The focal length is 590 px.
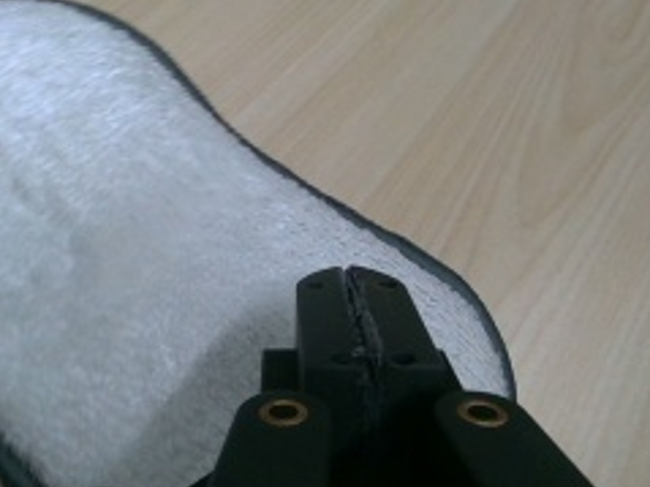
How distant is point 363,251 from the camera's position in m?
0.14

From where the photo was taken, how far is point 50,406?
0.10 m

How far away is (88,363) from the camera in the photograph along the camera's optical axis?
102mm

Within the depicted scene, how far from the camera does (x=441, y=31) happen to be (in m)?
0.20

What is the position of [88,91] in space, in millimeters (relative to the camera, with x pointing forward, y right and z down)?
(145, -59, -38)

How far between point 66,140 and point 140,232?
1.44 inches

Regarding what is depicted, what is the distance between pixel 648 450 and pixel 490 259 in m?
0.06

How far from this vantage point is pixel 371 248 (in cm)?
13.9

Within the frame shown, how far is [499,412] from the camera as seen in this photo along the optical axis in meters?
0.07

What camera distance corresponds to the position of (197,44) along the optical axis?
16.8cm

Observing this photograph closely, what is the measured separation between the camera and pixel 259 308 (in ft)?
0.39

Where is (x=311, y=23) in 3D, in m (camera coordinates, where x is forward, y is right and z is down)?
(0.184, -0.004, -0.067)

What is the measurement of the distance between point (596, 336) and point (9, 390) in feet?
0.46

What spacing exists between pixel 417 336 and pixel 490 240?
0.09 meters

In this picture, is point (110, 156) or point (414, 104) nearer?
point (110, 156)

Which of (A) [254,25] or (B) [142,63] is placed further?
(A) [254,25]

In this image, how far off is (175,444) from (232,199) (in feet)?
0.19

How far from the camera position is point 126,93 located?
149 millimetres

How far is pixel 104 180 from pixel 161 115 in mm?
25

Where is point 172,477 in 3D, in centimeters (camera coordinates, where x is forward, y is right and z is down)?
(9.3, -2.5, 3.8)
